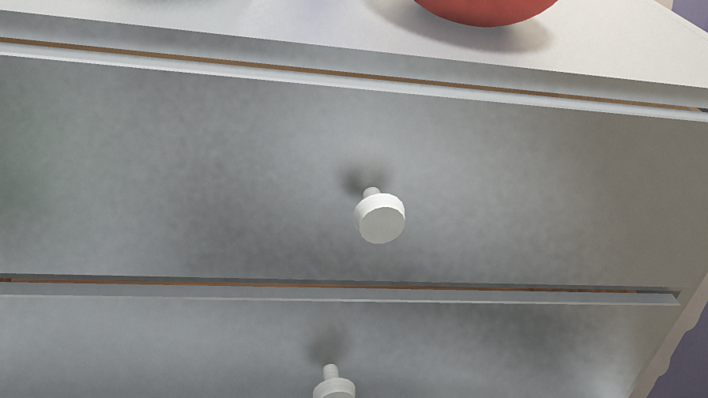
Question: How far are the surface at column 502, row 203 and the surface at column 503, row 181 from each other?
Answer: 1.6 cm.

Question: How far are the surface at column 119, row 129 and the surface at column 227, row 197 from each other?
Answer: 6.4 cm.

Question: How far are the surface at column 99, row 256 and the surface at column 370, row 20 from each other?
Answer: 19.4 cm.

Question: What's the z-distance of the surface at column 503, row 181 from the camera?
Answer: 36.6 cm.

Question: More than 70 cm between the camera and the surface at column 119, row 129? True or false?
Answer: False.

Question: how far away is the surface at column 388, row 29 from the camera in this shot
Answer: 35.1 cm.

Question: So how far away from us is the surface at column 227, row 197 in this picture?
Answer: 34.0 cm.

